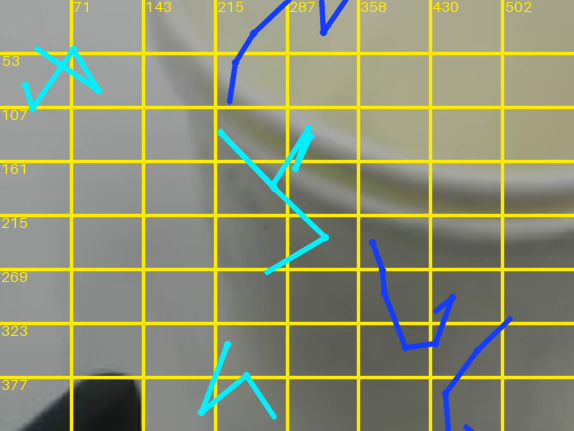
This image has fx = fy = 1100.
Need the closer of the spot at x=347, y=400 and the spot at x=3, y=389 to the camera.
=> spot at x=347, y=400
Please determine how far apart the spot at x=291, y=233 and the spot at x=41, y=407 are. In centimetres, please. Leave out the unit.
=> 8.3
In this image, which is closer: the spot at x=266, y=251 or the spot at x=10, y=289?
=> spot at x=266, y=251
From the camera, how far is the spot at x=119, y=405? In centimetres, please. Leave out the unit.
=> 11.0
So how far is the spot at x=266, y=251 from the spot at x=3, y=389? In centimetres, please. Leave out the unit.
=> 8.1
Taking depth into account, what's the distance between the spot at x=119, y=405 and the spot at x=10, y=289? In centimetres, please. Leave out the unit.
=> 8.3
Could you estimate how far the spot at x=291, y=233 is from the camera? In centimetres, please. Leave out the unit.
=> 10.2
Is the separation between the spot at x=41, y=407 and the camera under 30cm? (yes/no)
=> Yes
